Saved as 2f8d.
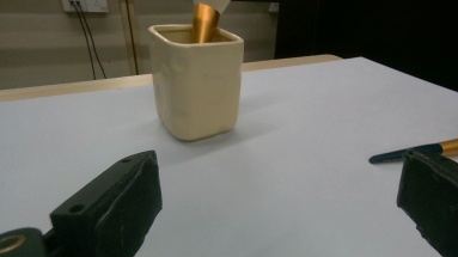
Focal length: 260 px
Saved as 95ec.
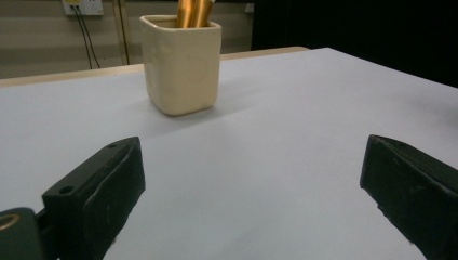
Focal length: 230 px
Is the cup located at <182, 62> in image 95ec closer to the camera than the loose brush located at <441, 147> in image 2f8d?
Yes.
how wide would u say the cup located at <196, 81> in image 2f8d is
9.3 centimeters.
